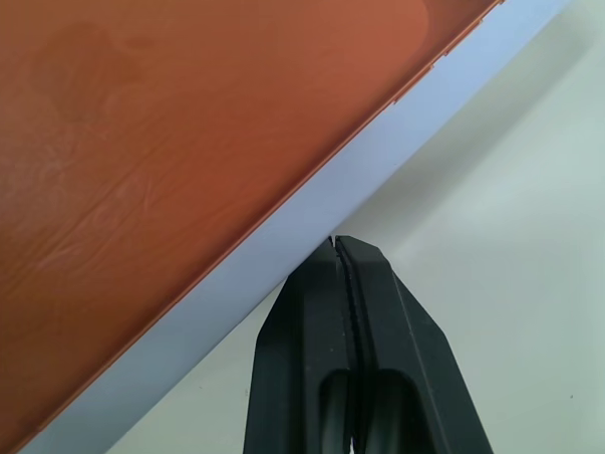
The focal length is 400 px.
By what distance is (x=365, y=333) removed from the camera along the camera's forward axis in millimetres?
64

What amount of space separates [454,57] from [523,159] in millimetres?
67

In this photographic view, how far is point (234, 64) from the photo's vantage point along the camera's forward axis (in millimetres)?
84

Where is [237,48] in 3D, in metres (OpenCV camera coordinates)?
(-0.014, -0.038, 0.084)

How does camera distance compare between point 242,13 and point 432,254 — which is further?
point 432,254

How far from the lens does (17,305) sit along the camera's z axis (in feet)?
0.25

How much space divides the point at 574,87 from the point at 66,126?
15.4 centimetres

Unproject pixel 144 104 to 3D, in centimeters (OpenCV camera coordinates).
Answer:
(-3.3, -2.6, 8.2)

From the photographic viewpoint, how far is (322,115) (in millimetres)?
83

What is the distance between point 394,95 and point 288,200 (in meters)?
0.03

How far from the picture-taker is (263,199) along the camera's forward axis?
0.08 m

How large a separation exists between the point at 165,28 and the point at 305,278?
2.42 inches

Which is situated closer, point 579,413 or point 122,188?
point 122,188

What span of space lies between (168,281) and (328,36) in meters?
0.06

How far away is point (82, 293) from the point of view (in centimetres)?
7.7

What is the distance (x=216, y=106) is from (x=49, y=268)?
0.05 metres

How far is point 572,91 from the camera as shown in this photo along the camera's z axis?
0.440 feet

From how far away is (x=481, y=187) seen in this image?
0.420 ft

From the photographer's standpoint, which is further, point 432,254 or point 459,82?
point 432,254

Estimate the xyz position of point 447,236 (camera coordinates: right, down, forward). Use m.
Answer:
(0.046, 0.003, 0.126)

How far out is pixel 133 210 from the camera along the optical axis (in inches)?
3.15
